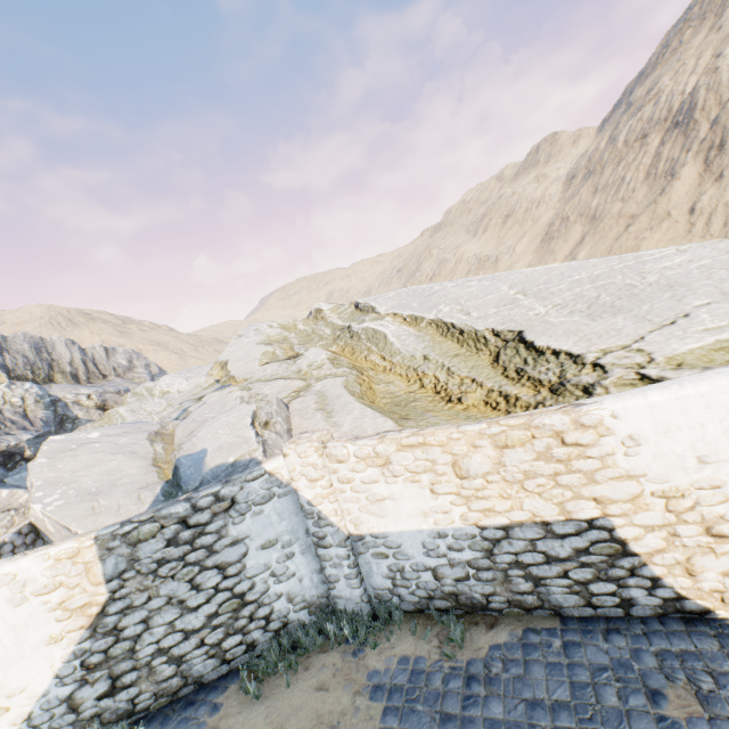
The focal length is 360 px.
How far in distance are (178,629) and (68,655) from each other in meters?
1.47

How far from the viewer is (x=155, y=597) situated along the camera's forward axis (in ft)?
18.7

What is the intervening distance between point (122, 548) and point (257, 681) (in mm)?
2937

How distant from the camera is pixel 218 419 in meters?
8.37

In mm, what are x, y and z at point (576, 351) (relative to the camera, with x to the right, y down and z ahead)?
(4191, -258, 7191)

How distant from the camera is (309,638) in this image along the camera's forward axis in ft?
19.7

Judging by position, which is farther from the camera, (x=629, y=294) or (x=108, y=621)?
(x=629, y=294)

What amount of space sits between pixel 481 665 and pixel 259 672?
129 inches

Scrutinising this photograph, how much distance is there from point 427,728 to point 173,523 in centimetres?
442

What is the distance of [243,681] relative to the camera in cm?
564

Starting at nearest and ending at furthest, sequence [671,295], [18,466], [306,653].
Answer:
[306,653], [671,295], [18,466]

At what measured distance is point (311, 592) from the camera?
20.9ft

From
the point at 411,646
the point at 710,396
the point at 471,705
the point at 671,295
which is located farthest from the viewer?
the point at 671,295

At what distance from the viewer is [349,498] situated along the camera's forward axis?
19.7ft

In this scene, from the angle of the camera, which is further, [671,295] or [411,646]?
[671,295]

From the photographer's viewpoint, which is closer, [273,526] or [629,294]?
[273,526]

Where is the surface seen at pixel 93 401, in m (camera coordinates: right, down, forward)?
(-15.19, 2.08, 20.47)

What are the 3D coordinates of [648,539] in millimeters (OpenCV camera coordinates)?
(3615, 2224, 4637)

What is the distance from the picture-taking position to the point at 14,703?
5219 mm

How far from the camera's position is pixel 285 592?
6258 millimetres

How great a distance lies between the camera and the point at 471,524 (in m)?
5.39

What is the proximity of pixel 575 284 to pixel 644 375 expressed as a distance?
3.86 metres

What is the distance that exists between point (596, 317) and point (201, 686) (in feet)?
33.1
